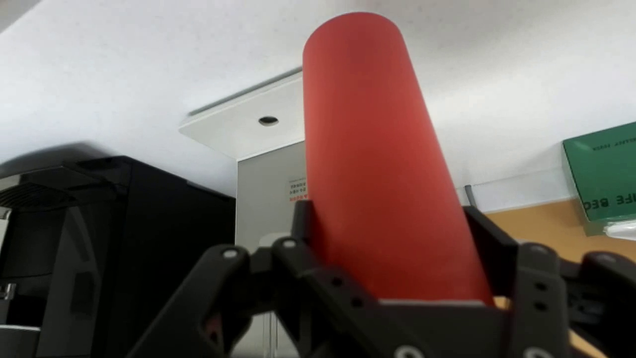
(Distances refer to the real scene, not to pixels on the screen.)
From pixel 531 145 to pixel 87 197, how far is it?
614mm

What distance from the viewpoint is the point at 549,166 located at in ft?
1.965

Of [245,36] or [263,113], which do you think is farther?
[263,113]

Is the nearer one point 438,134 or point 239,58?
point 239,58

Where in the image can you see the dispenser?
[266,184]

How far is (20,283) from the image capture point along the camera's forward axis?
487 mm

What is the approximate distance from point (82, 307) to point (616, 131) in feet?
2.257

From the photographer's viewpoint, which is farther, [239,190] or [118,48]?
[239,190]

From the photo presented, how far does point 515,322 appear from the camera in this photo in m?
0.079

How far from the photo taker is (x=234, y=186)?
23.89 inches

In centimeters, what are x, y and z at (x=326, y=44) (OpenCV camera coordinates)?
(0.3, -7.4, 19.7)

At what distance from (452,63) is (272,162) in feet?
0.735

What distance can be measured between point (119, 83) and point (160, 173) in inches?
7.90

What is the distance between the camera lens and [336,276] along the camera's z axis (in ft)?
0.319

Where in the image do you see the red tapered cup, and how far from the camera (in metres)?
(370,134), 0.155 metres

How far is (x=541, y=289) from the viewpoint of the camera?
0.094 m

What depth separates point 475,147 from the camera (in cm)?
51.9

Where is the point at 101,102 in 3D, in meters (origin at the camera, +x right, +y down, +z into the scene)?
(-0.222, -0.079, 0.369)

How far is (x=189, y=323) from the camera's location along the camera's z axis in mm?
85
